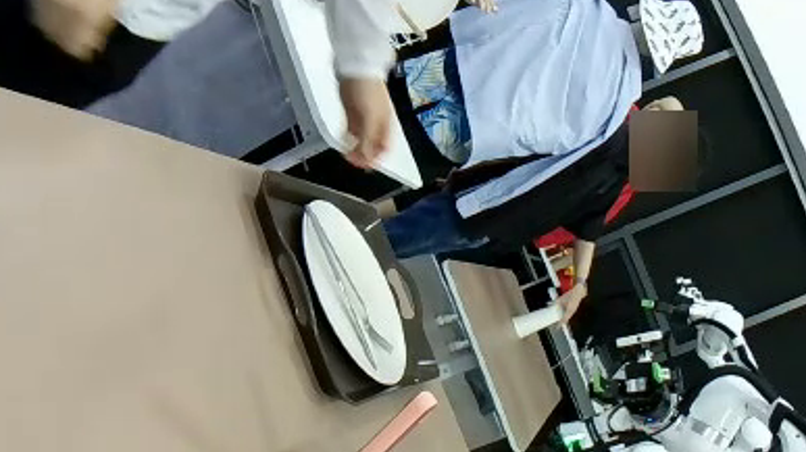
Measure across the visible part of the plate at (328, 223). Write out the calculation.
Real span: about 24.9 cm
Opposite edges: (317, 202), (390, 384)
Apparent span = sqrt((390 - 317)^2 + (384 - 202)^2) = 196 px
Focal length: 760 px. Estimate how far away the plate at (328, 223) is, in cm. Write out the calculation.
Distance from the camera = focal length * real span / apparent span = 760 * 24.9 / 196 = 96.6 cm
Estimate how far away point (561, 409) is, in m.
3.192
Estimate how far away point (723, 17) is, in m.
4.090
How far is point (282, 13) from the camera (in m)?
1.205
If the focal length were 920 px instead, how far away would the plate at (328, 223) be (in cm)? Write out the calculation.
Distance from the camera = focal length * real span / apparent span = 920 * 24.9 / 196 = 116.9 cm
